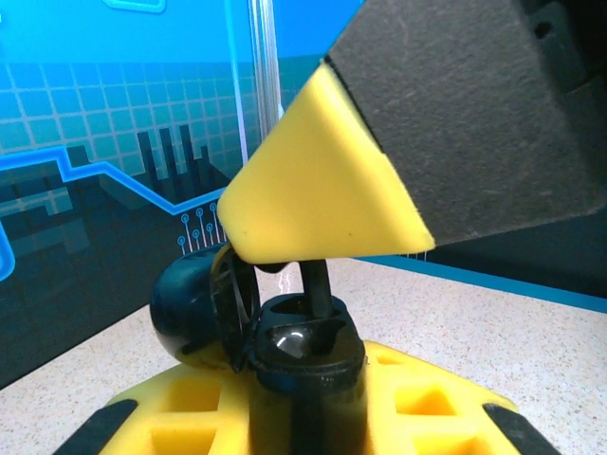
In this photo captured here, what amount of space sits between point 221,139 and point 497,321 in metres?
0.600

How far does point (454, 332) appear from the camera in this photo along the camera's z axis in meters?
0.541

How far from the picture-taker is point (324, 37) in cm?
72.3

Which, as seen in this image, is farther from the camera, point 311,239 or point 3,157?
point 3,157

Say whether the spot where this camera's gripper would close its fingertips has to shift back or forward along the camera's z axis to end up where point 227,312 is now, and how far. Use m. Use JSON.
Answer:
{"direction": "back", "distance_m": 0.021}

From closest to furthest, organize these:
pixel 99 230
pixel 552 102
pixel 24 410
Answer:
pixel 552 102 → pixel 24 410 → pixel 99 230

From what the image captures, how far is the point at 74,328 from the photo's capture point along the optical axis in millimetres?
563

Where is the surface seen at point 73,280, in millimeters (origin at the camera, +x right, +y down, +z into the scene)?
(-348, 80, 553)

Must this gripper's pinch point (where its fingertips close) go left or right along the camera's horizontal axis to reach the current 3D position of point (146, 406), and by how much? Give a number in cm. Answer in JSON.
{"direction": "left", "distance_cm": 2.9}

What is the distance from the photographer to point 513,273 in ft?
2.217

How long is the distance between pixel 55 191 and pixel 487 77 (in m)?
0.597

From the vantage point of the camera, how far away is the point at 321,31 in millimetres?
722

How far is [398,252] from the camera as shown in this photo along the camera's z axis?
6.3 cm

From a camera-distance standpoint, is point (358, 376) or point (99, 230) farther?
point (99, 230)

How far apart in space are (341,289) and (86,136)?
18.85 inches

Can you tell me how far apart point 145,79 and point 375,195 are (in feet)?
2.141

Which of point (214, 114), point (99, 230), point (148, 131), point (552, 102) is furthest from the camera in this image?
point (214, 114)

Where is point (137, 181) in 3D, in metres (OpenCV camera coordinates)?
(-0.279, -0.077, 0.619)

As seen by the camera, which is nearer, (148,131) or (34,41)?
(34,41)

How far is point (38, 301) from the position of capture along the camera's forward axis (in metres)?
0.517

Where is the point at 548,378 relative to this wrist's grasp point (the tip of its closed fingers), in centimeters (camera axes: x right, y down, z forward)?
(29.9, 15.1, 35.4)

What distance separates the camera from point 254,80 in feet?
2.649

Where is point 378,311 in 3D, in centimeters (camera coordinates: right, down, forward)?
(12.3, 13.7, 60.0)

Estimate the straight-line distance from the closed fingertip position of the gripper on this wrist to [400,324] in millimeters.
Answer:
508

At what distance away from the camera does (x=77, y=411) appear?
1.467 feet

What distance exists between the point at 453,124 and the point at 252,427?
6.2cm
